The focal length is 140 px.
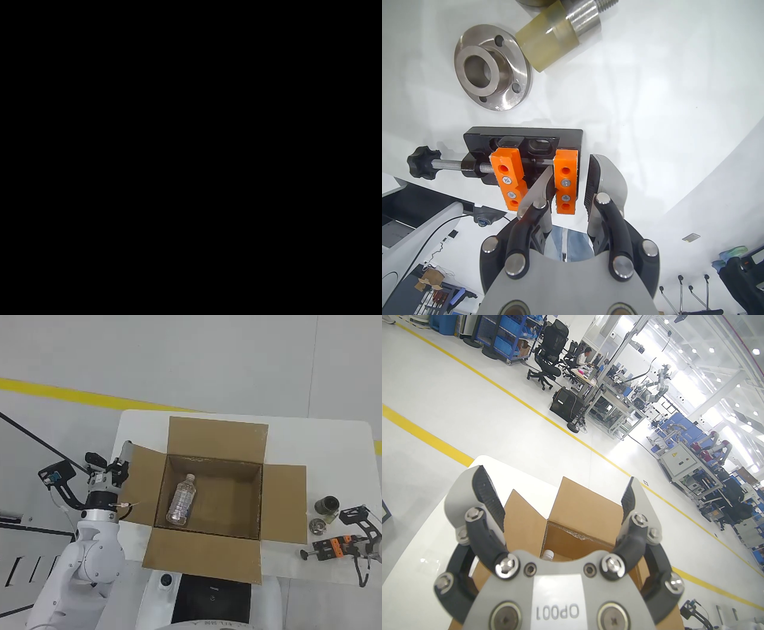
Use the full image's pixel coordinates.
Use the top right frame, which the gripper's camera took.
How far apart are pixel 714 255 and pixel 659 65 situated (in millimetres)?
2221

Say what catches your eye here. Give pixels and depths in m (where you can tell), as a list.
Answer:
- small vise (567, 137)
- bench (650, 89): 0.114 m

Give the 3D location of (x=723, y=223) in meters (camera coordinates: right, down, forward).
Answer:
(1.314, 0.551, 1.165)

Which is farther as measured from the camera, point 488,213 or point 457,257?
point 457,257

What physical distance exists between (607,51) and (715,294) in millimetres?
3541

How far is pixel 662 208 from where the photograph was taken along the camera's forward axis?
17.8 cm

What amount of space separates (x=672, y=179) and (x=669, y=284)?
2.529 m

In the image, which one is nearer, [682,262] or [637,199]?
[637,199]

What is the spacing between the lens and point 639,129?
5.07 inches

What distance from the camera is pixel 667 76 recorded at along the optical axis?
0.107m

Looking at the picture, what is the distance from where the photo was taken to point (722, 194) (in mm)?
1014

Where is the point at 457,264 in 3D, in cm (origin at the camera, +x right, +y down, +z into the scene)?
(-142.4, 131.2, 172.9)

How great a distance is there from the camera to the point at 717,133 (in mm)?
126

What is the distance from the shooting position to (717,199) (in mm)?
1034

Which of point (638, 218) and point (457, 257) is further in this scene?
point (457, 257)

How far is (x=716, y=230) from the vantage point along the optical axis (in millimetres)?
1209

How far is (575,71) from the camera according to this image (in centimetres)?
11.3

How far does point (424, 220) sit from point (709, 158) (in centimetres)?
75.7
